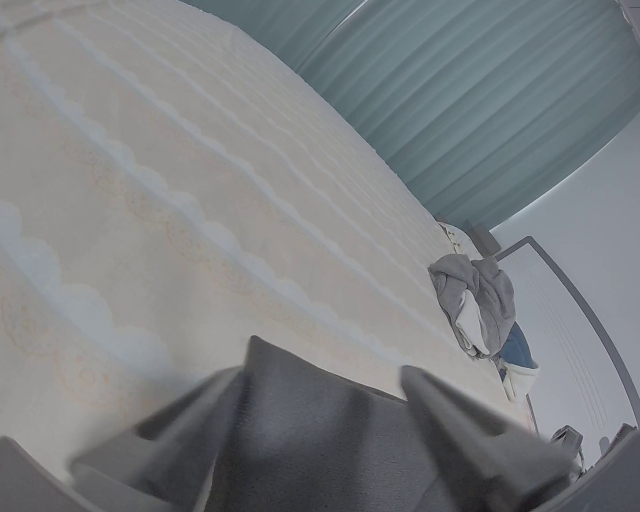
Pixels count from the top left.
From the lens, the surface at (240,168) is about 18cm away.
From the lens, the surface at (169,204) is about 11cm away.
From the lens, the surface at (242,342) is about 10cm away.
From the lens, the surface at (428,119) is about 117cm away.
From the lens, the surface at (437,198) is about 144cm away.
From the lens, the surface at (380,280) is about 25cm away.
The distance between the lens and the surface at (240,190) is 17cm.
